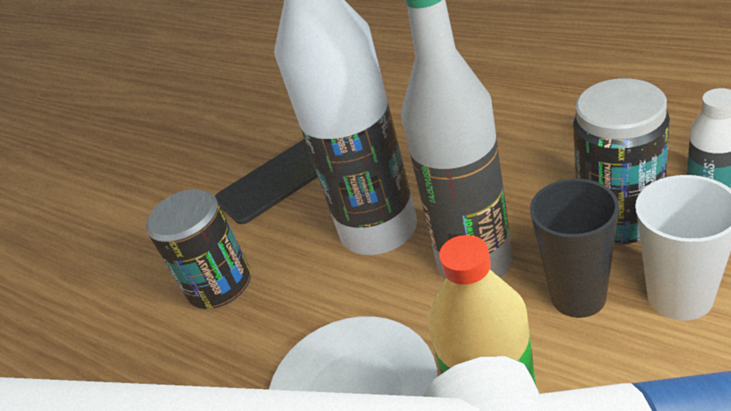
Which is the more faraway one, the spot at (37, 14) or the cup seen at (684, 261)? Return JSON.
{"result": "spot at (37, 14)"}

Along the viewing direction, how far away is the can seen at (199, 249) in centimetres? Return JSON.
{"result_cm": 68.3}

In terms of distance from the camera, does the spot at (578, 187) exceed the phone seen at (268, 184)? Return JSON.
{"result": false}

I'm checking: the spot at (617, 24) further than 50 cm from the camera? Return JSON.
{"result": true}

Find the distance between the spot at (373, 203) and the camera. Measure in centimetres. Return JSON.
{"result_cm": 70.0}

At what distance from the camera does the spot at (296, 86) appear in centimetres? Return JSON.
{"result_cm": 62.1}

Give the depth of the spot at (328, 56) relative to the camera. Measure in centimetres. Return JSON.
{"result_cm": 59.4}

